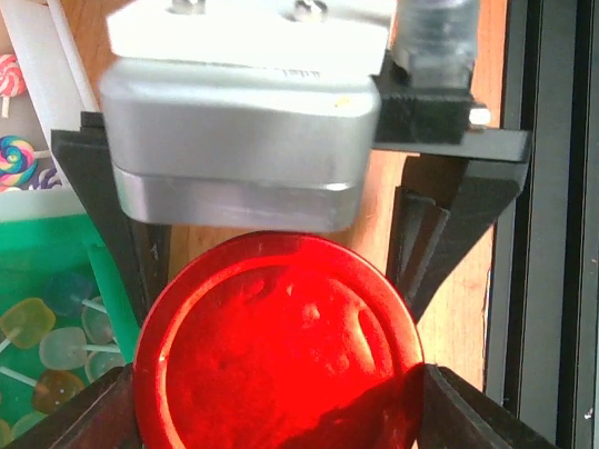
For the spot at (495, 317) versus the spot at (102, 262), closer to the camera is the spot at (102, 262).
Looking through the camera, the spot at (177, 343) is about 90 mm away.
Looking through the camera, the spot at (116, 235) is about 134 mm away.
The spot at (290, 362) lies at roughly 90 mm from the camera.
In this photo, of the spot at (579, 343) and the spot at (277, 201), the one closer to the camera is the spot at (277, 201).
